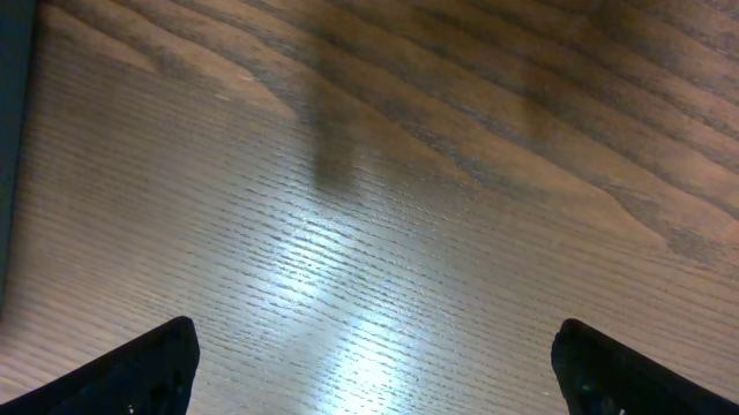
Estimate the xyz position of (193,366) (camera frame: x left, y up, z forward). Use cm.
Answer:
(5.0, -4.4, 10.3)

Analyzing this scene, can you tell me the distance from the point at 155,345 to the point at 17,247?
0.479 feet

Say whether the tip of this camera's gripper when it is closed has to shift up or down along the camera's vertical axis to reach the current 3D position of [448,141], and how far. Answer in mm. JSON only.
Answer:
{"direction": "up", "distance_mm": 60}

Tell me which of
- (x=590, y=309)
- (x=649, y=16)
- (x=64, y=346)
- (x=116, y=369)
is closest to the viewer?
(x=116, y=369)

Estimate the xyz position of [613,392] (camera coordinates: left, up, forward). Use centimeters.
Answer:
(-4.7, -3.6, 7.3)

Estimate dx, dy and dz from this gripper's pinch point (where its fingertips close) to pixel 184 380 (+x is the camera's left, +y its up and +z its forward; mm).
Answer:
(49, -12, 2)

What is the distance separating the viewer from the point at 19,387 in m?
0.194

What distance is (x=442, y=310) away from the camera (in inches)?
6.65

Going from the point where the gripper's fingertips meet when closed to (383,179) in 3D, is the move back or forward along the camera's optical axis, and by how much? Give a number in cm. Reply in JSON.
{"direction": "forward", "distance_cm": 5.9}

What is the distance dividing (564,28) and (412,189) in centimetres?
8.1

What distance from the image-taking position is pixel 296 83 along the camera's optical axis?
14.5cm

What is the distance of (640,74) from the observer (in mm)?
138

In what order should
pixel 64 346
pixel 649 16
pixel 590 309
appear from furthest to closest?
pixel 64 346 → pixel 590 309 → pixel 649 16

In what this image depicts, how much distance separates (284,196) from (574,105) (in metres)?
0.120

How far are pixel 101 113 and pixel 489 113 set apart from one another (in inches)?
6.18

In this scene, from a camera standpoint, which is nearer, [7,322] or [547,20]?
[547,20]

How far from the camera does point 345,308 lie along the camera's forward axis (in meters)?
0.171

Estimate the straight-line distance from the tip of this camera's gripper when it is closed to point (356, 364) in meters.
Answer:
0.094

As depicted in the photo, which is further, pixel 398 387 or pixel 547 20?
pixel 398 387

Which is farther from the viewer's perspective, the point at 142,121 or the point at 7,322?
the point at 7,322

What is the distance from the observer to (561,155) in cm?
14.8

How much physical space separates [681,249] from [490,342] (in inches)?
3.51

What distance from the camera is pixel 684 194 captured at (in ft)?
0.489

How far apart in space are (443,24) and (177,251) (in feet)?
0.483

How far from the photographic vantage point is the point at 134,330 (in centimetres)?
18.1

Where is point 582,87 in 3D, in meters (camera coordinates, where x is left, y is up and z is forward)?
(-0.079, 0.046, 0.140)

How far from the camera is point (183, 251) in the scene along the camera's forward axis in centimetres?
16.8
